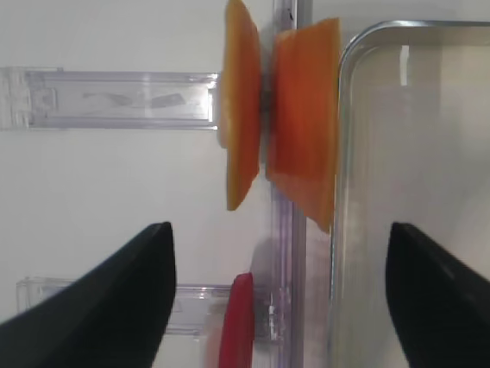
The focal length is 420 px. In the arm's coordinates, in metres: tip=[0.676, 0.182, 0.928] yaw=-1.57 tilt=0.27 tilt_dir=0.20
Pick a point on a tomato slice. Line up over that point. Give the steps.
Tomato slice: pixel (236, 320)
Where the gripper would land: (287, 178)
Gap right in the picture ≈ -0.027 m
Gap up in the picture ≈ -0.075 m
Picture right, in the arm's axes = (cos(yaw), sin(yaw)) = (cos(-1.57), sin(-1.57)) = (0.001, -1.000)
Picture up, in the arm's axes = (-sin(yaw), cos(yaw)) = (1.000, 0.001)
Move = gap right × picture right + gap up × picture up = -0.027 × (0.001, -1.000) + (-0.075) × (1.000, 0.001) = (-0.075, 0.027) m
Target = tip + move = (0.676, 0.182) + (-0.075, 0.027) = (0.601, 0.209) m
Length of the move = √((-0.075)² + 0.027²) = 0.080 m
Lined up before moving (within 0.02 m)? 0.080 ≥ 0.02, so no
